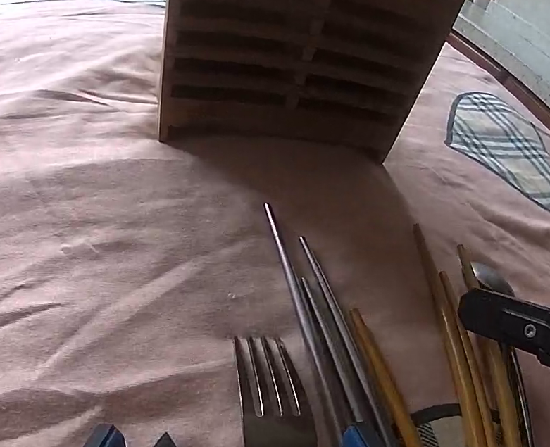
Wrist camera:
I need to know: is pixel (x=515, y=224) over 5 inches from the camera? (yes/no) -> yes
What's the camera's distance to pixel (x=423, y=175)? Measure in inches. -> 10.7 inches
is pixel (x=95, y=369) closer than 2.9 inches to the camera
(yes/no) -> no
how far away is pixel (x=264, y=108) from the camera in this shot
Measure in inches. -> 9.1 inches
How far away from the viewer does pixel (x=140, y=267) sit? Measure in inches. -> 6.3 inches
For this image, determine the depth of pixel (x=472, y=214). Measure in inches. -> 10.2 inches
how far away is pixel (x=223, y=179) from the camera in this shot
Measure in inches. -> 8.3 inches
